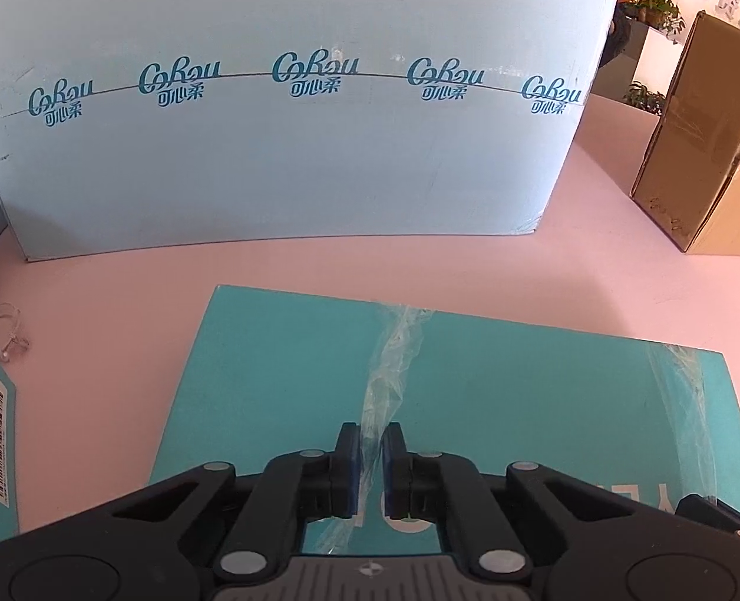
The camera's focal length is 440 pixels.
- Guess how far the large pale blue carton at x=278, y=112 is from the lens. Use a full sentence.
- The large pale blue carton at x=278, y=112 has a depth from the camera of 26.1 cm.
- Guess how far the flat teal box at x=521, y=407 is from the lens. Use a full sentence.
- The flat teal box at x=521, y=407 has a depth from the camera of 16.9 cm.
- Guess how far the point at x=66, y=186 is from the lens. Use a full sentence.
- The point at x=66, y=186 has a depth from the camera of 25.7 cm.
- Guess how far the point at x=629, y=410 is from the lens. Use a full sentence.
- The point at x=629, y=410 has a depth from the camera of 17.0 cm.
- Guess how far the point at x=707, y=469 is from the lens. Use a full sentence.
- The point at x=707, y=469 has a depth from the camera of 15.0 cm.
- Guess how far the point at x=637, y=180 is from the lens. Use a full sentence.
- The point at x=637, y=180 has a depth from the camera of 48.0 cm.
